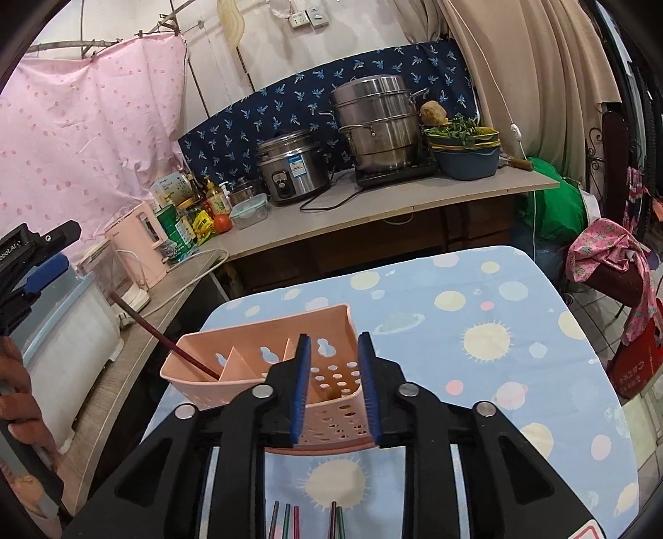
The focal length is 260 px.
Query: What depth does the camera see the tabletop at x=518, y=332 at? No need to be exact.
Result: Around 26cm.
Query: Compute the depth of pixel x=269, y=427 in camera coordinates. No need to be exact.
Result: Around 7cm.
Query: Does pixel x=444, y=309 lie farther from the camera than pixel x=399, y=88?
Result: No.
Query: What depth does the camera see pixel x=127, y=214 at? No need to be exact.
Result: Around 58cm.
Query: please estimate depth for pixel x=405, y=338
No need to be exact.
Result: Around 33cm.
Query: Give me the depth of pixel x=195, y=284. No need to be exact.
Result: Around 59cm.
